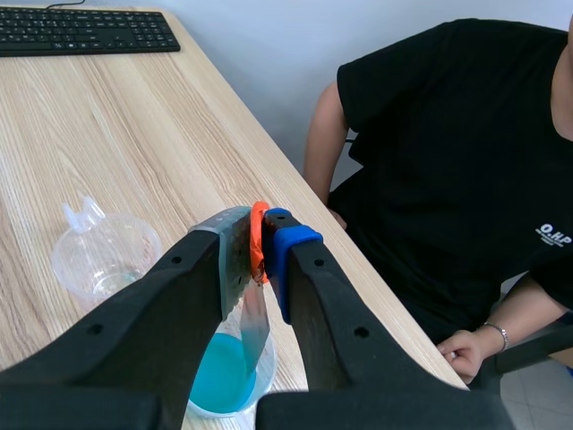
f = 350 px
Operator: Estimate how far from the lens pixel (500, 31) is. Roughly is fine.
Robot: about 532 mm
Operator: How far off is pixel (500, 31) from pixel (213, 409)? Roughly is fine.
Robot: about 644 mm
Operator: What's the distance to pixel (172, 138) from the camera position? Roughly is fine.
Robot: about 557 mm
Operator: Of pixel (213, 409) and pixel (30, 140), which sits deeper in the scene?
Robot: pixel (30, 140)
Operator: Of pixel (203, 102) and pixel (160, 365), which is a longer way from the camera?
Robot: pixel (203, 102)
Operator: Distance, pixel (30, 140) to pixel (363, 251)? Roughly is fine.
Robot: about 593 mm
